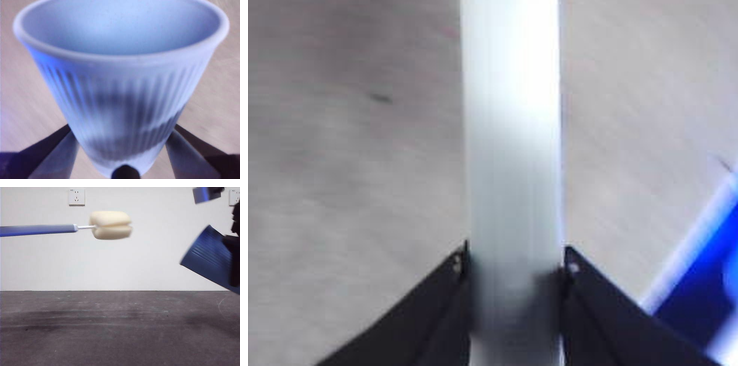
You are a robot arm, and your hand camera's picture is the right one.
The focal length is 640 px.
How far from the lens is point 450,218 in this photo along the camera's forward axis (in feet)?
0.950

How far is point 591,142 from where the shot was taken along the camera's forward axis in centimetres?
28.2

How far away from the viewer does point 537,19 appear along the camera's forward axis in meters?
0.106

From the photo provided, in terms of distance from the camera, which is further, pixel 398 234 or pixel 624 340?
pixel 398 234

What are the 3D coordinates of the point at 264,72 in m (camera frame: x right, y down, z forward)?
(-0.106, -0.052, 0.299)

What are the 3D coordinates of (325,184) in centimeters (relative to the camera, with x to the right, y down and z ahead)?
(-7.6, 0.0, 29.6)

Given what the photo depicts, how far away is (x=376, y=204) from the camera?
29.3 centimetres

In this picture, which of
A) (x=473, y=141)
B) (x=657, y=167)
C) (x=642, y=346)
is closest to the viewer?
(x=642, y=346)

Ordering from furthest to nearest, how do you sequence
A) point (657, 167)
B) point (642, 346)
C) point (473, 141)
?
point (657, 167)
point (473, 141)
point (642, 346)

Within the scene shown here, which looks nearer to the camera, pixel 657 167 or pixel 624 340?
pixel 624 340

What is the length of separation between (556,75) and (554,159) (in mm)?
15

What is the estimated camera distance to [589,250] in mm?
284

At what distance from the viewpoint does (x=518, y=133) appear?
4.33 inches

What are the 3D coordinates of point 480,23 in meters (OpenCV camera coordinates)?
(-0.002, -0.027, 0.107)

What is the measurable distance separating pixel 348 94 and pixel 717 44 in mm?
168

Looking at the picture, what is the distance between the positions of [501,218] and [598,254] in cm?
17.8

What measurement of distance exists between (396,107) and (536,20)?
0.192m

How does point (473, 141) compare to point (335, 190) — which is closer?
point (473, 141)

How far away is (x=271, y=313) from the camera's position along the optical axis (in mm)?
300

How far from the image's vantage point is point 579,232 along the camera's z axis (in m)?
0.284

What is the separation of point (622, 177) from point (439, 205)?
8.3 cm

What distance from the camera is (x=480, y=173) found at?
113 mm
